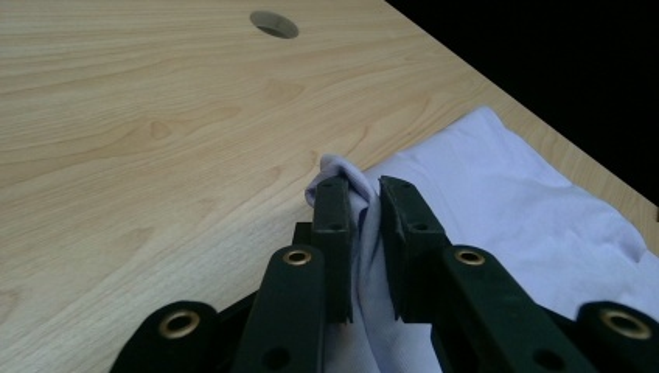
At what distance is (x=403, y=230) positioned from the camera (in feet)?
0.265

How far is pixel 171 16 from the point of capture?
281 millimetres

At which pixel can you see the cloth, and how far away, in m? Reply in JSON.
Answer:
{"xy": [498, 187], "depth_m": 0.288}

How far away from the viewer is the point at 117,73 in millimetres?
217

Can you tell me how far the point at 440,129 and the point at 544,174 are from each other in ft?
0.356

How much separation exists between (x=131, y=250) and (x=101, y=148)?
2.55 inches

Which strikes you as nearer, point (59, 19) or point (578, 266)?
point (59, 19)

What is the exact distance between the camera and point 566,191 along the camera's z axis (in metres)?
0.307

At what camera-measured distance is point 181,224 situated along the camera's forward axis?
16.9 centimetres

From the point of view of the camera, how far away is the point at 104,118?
0.192 metres

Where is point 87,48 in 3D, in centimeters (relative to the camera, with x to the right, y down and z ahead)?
(-16.0, -9.1, 22.2)

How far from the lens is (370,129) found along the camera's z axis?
0.282 meters

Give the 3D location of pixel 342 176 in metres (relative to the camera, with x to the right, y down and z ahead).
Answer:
(0.004, -0.004, 0.116)

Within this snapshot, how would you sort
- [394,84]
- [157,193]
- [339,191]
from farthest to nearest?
1. [394,84]
2. [157,193]
3. [339,191]

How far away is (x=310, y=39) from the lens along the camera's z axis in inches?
13.53

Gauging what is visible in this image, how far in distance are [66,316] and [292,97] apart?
20.0 cm

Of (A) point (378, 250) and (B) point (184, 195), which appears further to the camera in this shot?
(B) point (184, 195)

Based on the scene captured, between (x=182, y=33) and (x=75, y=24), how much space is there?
0.070m
